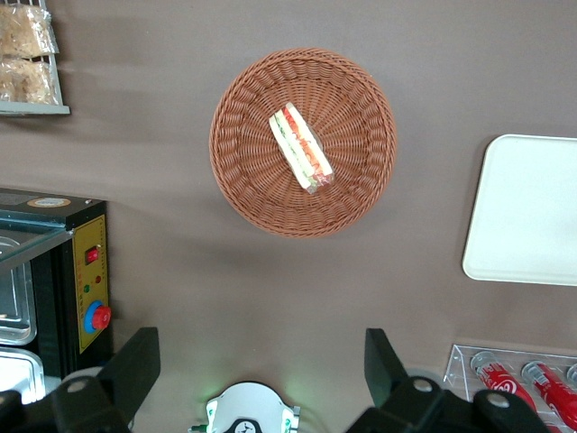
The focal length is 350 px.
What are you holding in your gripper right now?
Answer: I'm not holding anything; there is nothing between my gripper's fingers.
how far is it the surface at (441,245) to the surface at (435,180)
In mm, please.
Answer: 123 millimetres.
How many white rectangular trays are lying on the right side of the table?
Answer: There is one white rectangular tray on the right side.
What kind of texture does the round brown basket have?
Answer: It has a woven, wicker-like texture with rings running around it.
